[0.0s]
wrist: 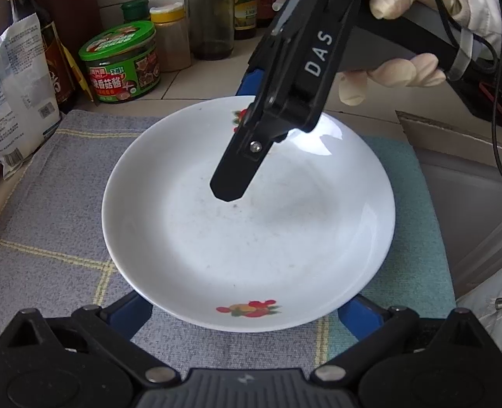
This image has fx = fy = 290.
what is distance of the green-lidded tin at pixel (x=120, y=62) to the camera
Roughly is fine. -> 288mm
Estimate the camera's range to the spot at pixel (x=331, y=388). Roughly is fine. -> 53mm
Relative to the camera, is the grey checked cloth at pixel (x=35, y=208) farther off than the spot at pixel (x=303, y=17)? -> yes
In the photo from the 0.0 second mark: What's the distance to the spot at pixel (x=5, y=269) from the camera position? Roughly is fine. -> 184mm
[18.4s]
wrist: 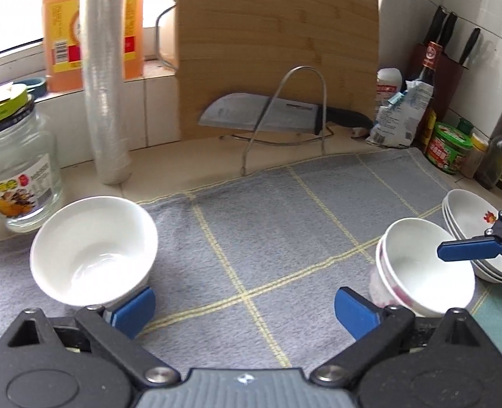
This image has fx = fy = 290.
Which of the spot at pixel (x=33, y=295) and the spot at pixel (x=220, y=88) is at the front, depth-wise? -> the spot at pixel (x=33, y=295)
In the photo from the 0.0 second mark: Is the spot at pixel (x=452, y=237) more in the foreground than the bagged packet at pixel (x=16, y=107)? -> no
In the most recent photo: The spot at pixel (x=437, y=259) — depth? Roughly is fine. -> 265mm
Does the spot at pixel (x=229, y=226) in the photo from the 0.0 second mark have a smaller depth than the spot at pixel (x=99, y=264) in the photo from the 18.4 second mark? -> yes
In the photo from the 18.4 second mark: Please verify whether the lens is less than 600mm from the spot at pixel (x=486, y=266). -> yes
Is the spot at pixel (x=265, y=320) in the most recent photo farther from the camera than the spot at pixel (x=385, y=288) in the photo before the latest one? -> yes
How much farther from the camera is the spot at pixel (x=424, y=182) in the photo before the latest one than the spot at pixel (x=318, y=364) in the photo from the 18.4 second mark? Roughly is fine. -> 46mm
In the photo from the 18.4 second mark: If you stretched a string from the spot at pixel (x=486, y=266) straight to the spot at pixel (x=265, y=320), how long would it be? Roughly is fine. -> 304mm
